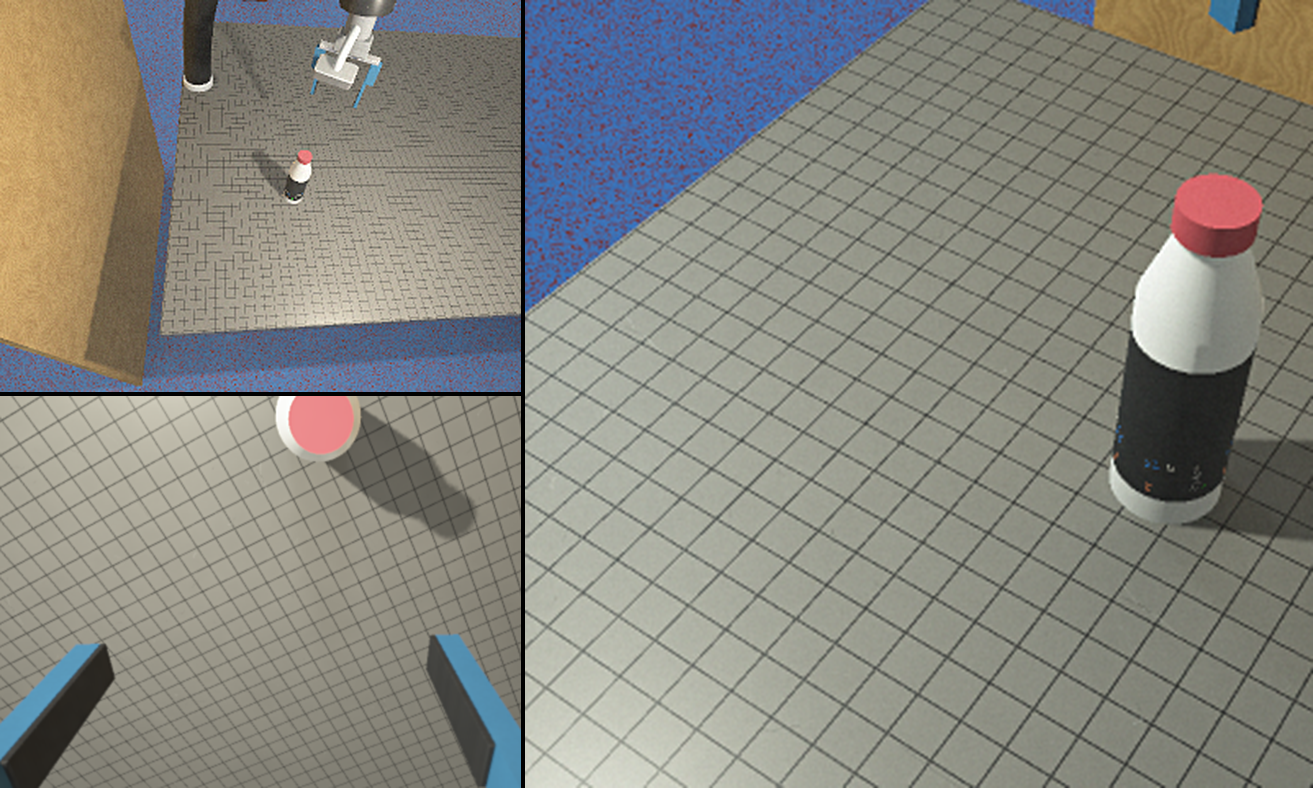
The bottle at (318, 415) lies at roughly 17.8 centimetres from the camera.
The distance from the camera to the point at (127, 426) comes out to 34.1 centimetres.
The distance from the camera to the point at (13, 421) comes out to 35.1 centimetres.
